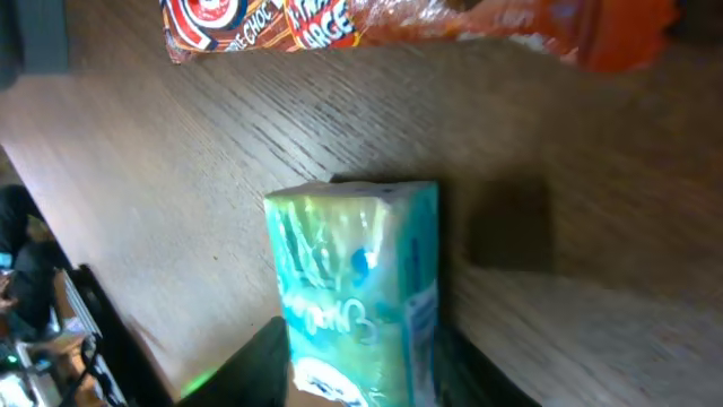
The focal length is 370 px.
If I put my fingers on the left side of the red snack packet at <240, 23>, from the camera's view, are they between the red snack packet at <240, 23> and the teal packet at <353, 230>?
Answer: No.
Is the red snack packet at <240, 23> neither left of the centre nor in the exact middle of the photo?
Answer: No.
